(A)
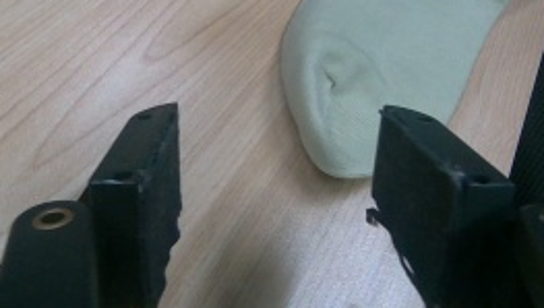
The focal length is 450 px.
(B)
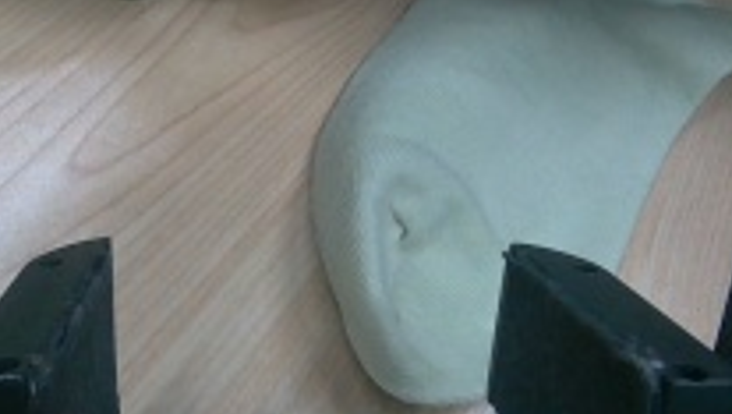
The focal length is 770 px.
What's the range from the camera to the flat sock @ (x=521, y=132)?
The distance between the camera and the flat sock @ (x=521, y=132) comes out to 0.189 m.
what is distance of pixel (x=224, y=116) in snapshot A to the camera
The camera is separated from pixel (x=224, y=116) in snapshot A by 0.146 m.
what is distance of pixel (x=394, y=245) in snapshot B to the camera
From where the picture was taken, pixel (x=394, y=245) in snapshot B is about 0.146 m away.
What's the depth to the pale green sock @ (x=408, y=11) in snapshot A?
The distance from the camera to the pale green sock @ (x=408, y=11) in snapshot A is 0.189 m.
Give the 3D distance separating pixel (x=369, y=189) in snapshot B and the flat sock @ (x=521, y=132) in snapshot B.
The Euclidean distance from pixel (x=369, y=189) in snapshot B to the flat sock @ (x=521, y=132) in snapshot B measures 0.058 m.
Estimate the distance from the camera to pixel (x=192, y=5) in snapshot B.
Along the camera's viewing axis, pixel (x=192, y=5) in snapshot B is 0.179 m out.
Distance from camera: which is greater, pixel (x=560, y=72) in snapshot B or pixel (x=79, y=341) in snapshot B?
Out of pixel (x=560, y=72) in snapshot B and pixel (x=79, y=341) in snapshot B, the one further from the camera is pixel (x=560, y=72) in snapshot B.
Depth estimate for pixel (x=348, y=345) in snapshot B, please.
The photo places pixel (x=348, y=345) in snapshot B at a depth of 0.140 m.
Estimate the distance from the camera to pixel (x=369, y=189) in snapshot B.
The distance between the camera and pixel (x=369, y=189) in snapshot B comes out to 0.144 m.
